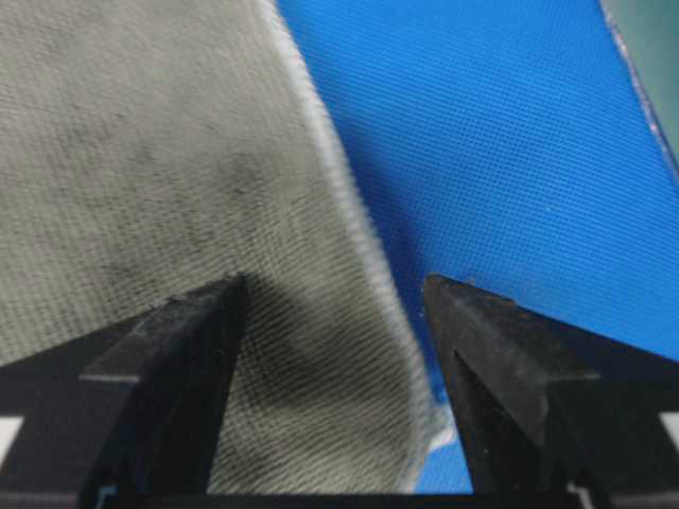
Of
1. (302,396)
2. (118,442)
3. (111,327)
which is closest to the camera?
(118,442)

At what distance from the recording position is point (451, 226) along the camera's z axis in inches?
7.20

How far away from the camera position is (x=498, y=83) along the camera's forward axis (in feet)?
0.611

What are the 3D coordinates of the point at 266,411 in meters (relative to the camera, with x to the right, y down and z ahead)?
(-0.016, 0.034, 0.160)

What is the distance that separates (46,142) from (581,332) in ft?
0.413

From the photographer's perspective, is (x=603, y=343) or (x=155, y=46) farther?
(x=155, y=46)

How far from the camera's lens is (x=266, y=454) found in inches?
6.20

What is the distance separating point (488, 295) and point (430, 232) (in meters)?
0.049

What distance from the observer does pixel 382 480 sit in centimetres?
16.0

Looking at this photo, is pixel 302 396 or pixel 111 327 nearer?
pixel 111 327

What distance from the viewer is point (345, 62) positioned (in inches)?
7.08

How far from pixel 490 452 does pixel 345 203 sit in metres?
0.072

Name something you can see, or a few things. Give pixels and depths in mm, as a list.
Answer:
- towel (139, 159): 164 mm

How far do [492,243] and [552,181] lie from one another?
0.024 meters

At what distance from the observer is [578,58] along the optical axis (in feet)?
0.627

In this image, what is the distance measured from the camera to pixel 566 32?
0.626ft

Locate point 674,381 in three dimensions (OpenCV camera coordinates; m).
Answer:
(0.042, 0.015, 0.086)

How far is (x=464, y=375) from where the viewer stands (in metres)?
0.130
